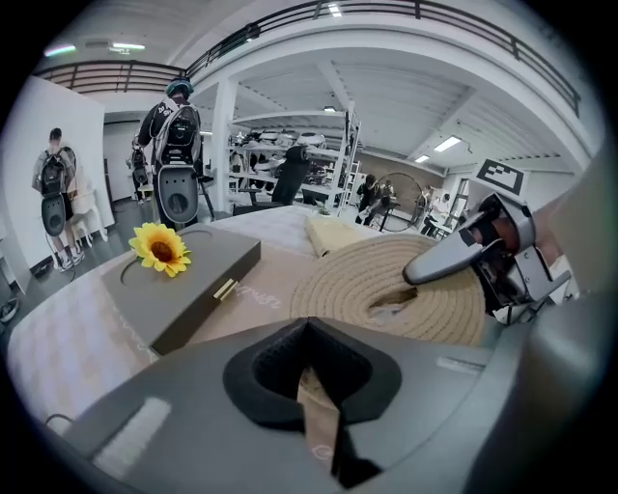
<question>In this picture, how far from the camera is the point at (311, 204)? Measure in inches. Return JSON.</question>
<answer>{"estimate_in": 96.5}</answer>
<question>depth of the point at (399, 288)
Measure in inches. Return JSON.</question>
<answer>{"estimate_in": 5.5}</answer>
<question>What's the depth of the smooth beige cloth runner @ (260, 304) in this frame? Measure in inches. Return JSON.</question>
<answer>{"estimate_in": 8.2}</answer>
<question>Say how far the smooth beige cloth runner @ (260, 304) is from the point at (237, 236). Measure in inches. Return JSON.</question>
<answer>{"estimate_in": 5.7}</answer>
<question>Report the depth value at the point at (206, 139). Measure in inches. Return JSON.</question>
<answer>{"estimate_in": 171.0}</answer>
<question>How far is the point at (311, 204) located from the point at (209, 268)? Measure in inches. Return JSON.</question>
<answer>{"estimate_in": 94.4}</answer>
